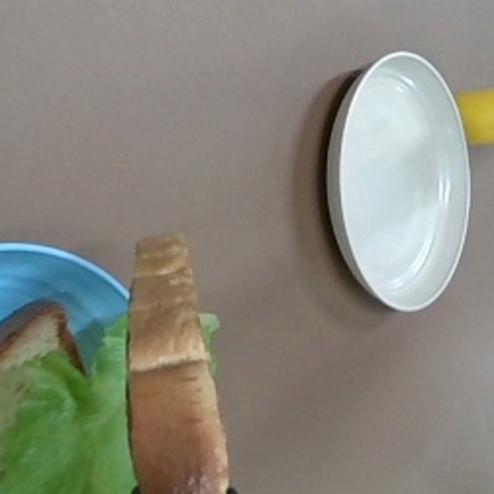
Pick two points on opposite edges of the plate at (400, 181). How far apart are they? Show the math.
Real span ≈ 20.0 cm
Edges: (398, 51), (398, 308)
Apparent span = 308 - 51 = 257 px
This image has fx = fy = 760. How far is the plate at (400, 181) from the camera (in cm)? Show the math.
Depth = focal length * real span / apparent span = 760 * 20.0 / 257 = 59.1 cm
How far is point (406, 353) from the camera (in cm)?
64.1
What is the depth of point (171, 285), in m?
0.191
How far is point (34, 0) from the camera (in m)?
0.373
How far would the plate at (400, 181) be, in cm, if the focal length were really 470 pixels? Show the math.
Depth = focal length * real span / apparent span = 470 * 20.0 / 257 = 36.6 cm
